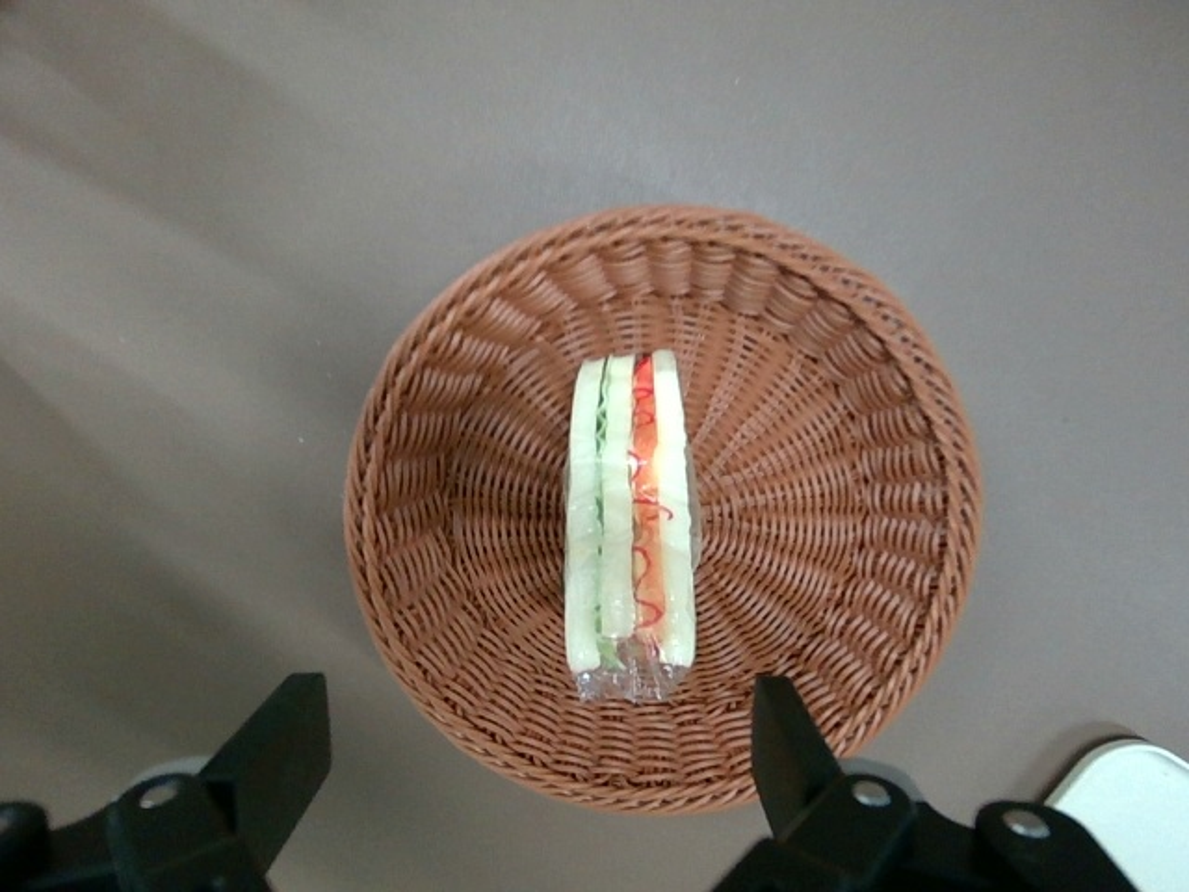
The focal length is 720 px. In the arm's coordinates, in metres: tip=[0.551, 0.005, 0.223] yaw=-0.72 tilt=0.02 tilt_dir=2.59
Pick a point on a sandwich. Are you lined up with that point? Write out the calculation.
Sandwich: at (632, 530)
Spot straight below the gripper: (573, 535)
Error right in the picture ≈ 0.024 m
Error up in the picture ≈ 0.002 m
Picture right, in the arm's axes = (cos(yaw), sin(yaw)) = (cos(-0.72), sin(-0.72)) = (0.752, -0.659)
Picture up, in the arm's axes = (-sin(yaw), cos(yaw)) = (0.659, 0.752)
Move = error right × picture right + error up × picture up = 0.024 × (0.752, -0.659) + 0.002 × (0.659, 0.752) = (0.019, -0.014) m
New position = tip + move = (0.551, 0.005) + (0.019, -0.014) = (0.570, -0.009) m
Length of the move = √(0.019² + (-0.014)²) = 0.024 m
Lined up (within 0.02 m)? 0.024 ≥ 0.02, so no
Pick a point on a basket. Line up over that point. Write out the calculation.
Basket: at (836, 484)
Spot straight below the gripper: (573, 535)
Error right in the picture ≈ 0.131 m
Error up in the picture ≈ 0.002 m
Picture right, in the arm's axes = (cos(yaw), sin(yaw)) = (cos(-0.72), sin(-0.72)) = (0.752, -0.659)
Picture up, in the arm's axes = (-sin(yaw), cos(yaw)) = (0.659, 0.752)
Move = error right × picture right + error up × picture up = 0.131 × (0.752, -0.659) + 0.002 × (0.659, 0.752) = (0.100, -0.085) m
New position = tip + move = (0.551, 0.005) + (0.100, -0.085) = (0.651, -0.080) m
Length of the move = √(0.100² + (-0.085)²) = 0.131 m
Lined up before moving (within 0.02 m)? 0.131 ≥ 0.02, so no
